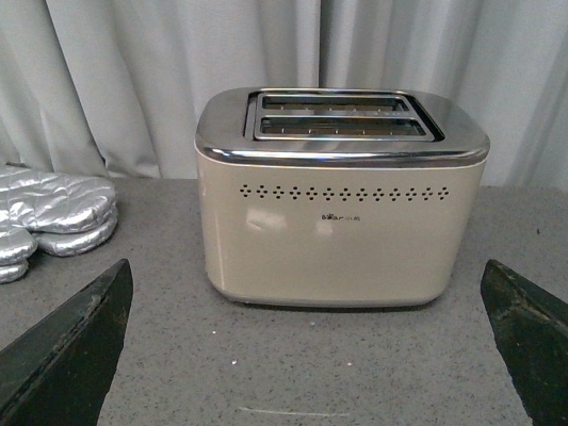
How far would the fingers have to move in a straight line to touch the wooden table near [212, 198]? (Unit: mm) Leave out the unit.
No wooden table in view
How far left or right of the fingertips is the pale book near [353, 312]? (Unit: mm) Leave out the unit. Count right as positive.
Not found
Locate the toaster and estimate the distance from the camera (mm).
[338, 224], 362mm
